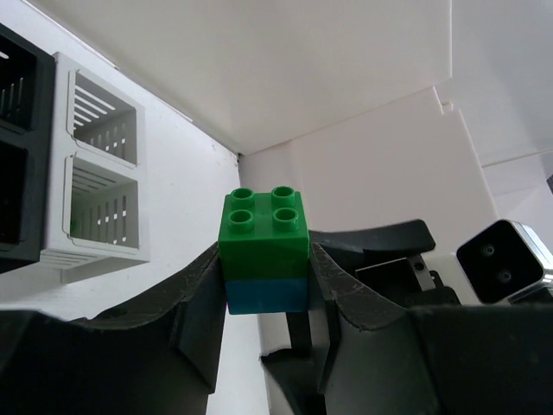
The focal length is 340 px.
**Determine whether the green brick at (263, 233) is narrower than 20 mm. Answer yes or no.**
No.

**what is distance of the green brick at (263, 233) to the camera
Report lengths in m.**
Roughly 0.117 m.

